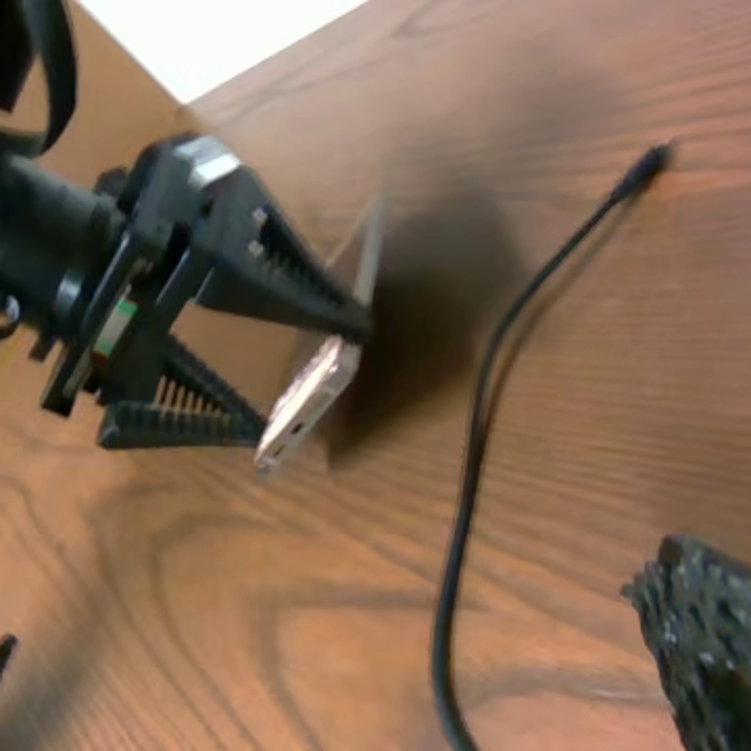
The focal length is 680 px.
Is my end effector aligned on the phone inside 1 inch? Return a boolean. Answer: false
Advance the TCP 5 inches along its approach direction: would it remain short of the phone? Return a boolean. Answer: true
